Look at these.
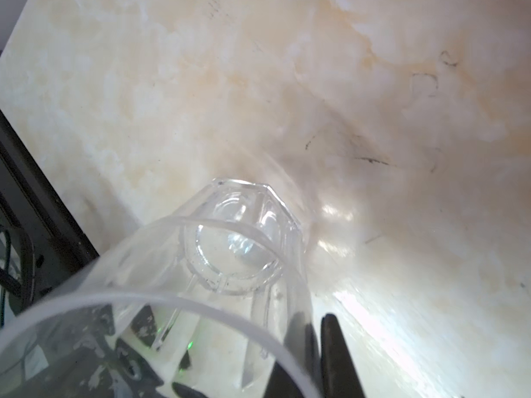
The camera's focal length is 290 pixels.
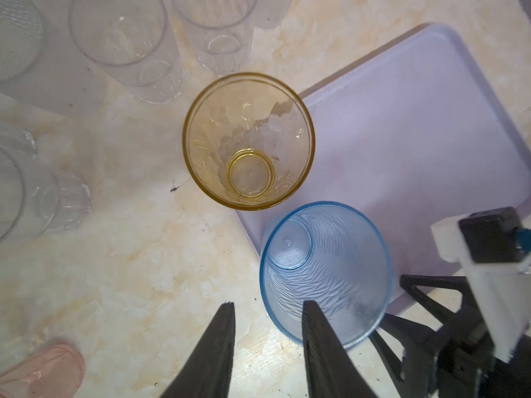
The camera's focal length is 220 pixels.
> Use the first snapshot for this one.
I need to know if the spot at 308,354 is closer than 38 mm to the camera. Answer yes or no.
no
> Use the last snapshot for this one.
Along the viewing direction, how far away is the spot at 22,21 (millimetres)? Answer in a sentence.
The depth is 178 mm.
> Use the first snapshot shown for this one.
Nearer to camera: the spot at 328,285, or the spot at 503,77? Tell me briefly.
The spot at 503,77, I think.
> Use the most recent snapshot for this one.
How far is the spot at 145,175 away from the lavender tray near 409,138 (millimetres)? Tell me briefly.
roughly 343 mm
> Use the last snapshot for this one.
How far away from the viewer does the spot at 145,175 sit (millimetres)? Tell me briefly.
About 271 mm.
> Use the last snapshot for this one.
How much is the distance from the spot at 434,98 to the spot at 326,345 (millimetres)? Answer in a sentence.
It's about 358 mm.
